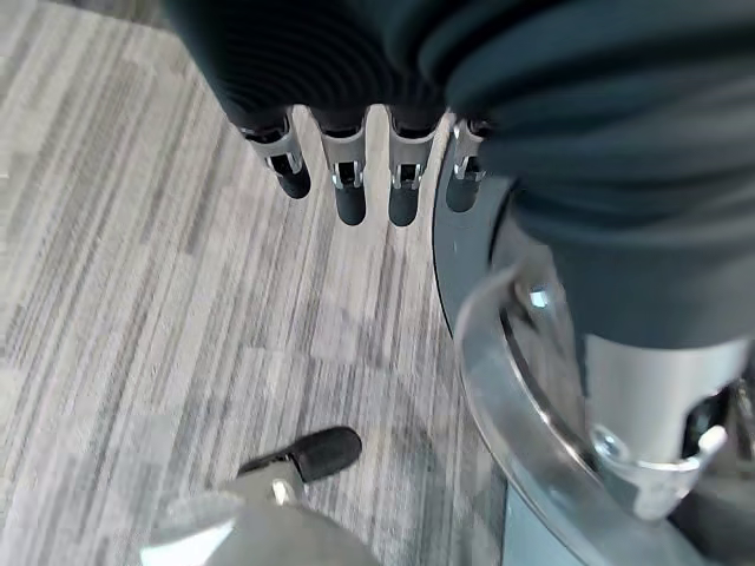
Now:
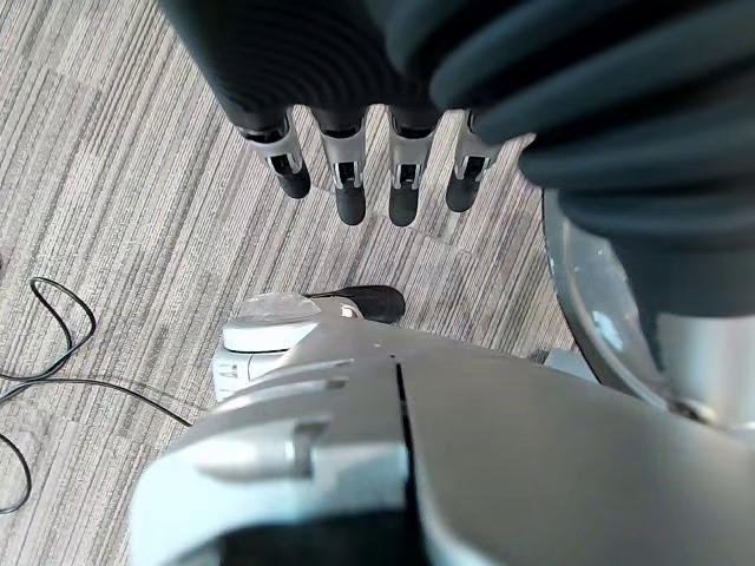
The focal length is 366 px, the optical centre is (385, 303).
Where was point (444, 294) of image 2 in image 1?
[396, 418]
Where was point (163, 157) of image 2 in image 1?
[90, 354]
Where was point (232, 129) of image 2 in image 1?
[160, 312]
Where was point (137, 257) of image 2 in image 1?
[69, 465]
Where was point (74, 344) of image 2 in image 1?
out of view
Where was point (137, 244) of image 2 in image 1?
[68, 451]
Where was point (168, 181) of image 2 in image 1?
[97, 377]
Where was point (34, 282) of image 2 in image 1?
out of view
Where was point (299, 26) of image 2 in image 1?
on the gripper
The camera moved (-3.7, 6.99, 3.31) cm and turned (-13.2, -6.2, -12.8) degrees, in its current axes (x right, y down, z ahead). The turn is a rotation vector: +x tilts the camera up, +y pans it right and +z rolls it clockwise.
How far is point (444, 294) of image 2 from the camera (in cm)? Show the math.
In image 1: (396, 418)
Lens distortion: small
Corrected for the turn = (396, 418) rotated by (13.2, 6.2, 12.8) degrees = (419, 335)
Shift in y = 335 - 294 = 41 px
Pixels from centre = 335 - 303 = 32 px
Depth = (focal length * move down - pixels from centre * move ahead) / shift = (366 * 6.99 - 32 * 3.31) / 41 = (2558.34 - 105.92) / 41 = 2452.42 / 41 = 59.8 cm
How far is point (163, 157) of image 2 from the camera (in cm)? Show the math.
In image 1: (90, 354)
Lens distortion: small
Corrected for the turn = (90, 354) rotated by (13.2, 6.2, 12.8) degrees = (152, 211)
Shift in y = 211 - 157 = 54 px
Pixels from centre = 211 - 303 = -92 px
Depth = (focal length * move down - pixels from centre * move ahead) / shift = (366 * 6.99 - (-92) * 3.31) / 54 = (2558.34 - (-304.52)) / 54 = 2862.86 / 54 = 53.0 cm
